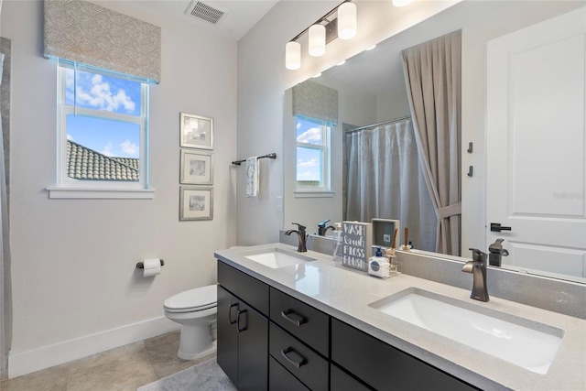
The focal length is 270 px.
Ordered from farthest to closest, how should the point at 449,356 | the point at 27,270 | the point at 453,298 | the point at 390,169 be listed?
the point at 27,270
the point at 390,169
the point at 453,298
the point at 449,356

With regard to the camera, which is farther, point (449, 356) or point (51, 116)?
point (51, 116)

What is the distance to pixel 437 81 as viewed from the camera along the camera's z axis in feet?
3.97

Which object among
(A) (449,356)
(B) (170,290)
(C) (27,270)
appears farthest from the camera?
(B) (170,290)

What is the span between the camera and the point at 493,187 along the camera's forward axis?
104 centimetres

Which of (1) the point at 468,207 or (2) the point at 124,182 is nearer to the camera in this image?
(1) the point at 468,207

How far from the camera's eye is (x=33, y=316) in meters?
1.87

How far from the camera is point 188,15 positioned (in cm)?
234

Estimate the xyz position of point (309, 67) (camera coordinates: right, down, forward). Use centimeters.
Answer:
(12, -93, 193)

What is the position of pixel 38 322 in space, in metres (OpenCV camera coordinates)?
(-1.80, 0.90, 1.89)

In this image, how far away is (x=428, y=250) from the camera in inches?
49.1

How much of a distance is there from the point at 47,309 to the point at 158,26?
7.88 ft

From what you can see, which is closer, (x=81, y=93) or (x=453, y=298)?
(x=453, y=298)

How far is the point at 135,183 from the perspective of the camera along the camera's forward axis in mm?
2299

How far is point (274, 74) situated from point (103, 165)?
1.58 m

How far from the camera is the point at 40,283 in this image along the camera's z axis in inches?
74.9

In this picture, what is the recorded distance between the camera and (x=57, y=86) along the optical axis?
76.8 inches

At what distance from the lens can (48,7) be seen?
72.5 inches

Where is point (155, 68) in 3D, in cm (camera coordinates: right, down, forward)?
(-116, -107, 224)

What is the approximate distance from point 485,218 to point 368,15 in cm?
125

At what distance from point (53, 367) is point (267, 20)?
3.14 meters

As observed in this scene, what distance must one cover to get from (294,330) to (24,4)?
8.92ft

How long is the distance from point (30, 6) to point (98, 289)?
208cm
